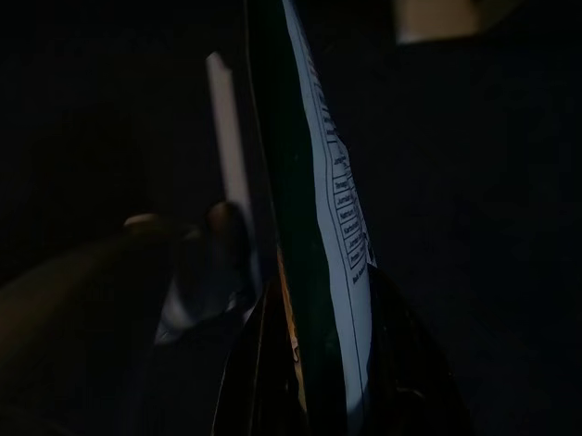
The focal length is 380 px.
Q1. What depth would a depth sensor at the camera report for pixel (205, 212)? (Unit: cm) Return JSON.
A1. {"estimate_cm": 62.2}

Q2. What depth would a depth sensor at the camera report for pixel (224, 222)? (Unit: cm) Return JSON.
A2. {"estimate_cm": 58.1}

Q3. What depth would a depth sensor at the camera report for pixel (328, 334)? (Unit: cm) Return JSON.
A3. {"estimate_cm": 6.6}

